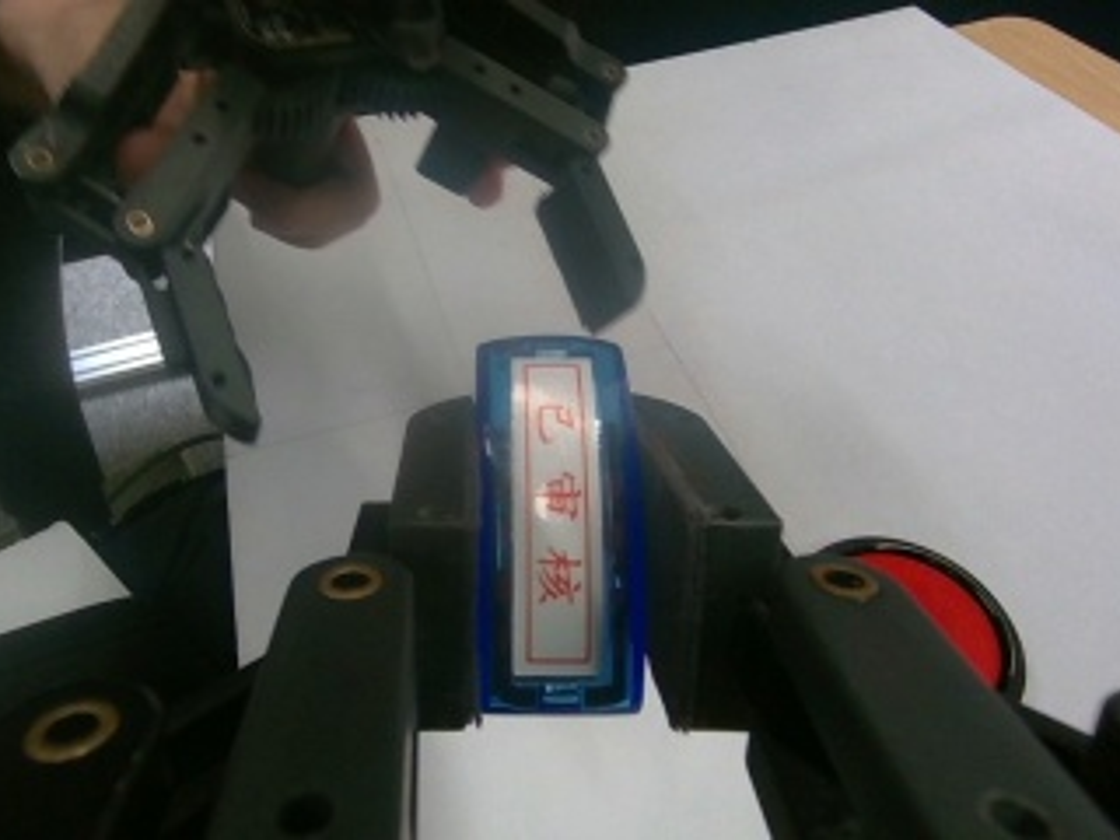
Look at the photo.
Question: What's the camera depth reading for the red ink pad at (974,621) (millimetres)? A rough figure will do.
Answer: 239 millimetres

